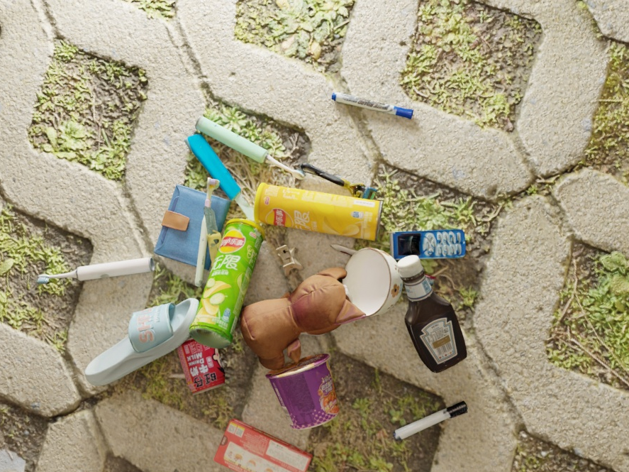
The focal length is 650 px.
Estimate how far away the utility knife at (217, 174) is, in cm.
116.5
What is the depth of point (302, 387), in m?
1.017
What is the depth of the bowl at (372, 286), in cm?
107.6
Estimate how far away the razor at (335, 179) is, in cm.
113.5
